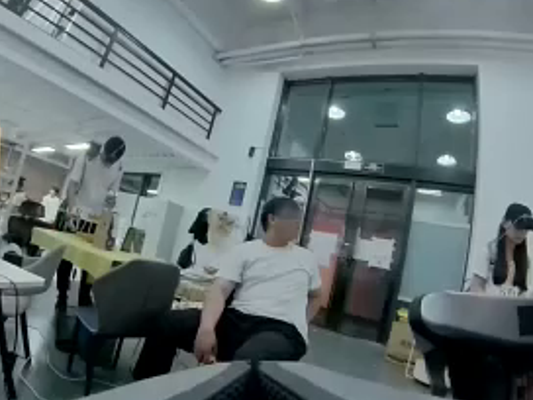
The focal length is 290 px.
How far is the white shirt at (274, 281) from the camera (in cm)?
153.8
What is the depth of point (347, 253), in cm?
433.4
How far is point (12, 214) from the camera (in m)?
2.826
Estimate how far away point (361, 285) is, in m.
4.154
